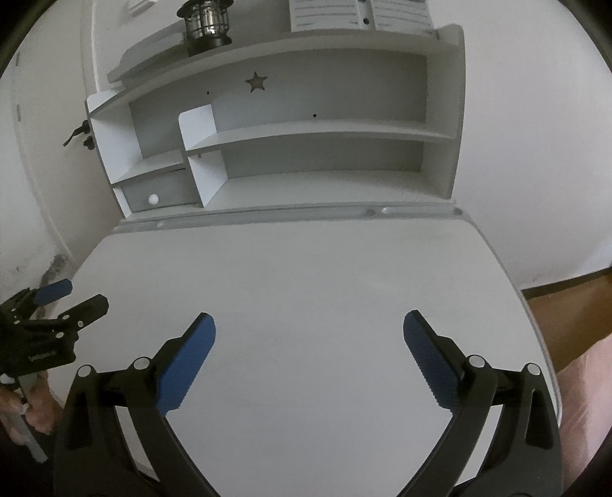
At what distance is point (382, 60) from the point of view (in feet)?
1.126

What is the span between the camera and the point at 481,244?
280mm

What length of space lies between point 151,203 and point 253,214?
0.846ft

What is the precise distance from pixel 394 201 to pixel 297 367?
312mm

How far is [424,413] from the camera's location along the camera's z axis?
0.461 ft

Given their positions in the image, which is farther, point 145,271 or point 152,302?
point 145,271

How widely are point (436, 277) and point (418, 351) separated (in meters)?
0.199

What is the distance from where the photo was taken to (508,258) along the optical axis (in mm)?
648

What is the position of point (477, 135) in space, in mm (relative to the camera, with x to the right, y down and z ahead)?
(418, -275, 409)

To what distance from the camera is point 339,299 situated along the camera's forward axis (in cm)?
24.4

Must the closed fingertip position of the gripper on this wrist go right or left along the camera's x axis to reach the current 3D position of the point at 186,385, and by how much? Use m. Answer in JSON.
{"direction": "left", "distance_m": 0.047}

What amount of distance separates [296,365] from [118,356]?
21.9cm

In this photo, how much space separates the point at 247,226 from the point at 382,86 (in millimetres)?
389

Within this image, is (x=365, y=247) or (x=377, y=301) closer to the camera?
(x=377, y=301)

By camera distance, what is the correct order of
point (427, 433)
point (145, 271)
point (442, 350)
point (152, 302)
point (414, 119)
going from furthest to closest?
1. point (414, 119)
2. point (145, 271)
3. point (152, 302)
4. point (427, 433)
5. point (442, 350)

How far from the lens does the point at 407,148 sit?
46.0 cm

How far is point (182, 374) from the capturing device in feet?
0.226

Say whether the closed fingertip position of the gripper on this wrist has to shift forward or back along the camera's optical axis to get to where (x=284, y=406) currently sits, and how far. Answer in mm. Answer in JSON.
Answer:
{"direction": "forward", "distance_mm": 34}

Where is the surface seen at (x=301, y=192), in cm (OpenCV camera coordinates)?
(-0.9, -10.5, 43.8)

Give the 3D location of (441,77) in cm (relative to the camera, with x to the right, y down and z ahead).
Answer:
(25.0, -31.7, 29.4)

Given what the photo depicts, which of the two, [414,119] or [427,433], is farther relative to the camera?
[414,119]

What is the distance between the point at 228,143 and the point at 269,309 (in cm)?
27.9

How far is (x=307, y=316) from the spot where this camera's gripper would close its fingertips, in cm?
10.8

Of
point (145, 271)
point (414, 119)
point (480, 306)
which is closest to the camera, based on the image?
point (480, 306)

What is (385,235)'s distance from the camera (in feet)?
1.041

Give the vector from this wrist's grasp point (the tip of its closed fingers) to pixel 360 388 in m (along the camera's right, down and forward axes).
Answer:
(0.045, 0.082, 0.039)

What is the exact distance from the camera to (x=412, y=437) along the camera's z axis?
0.415 ft
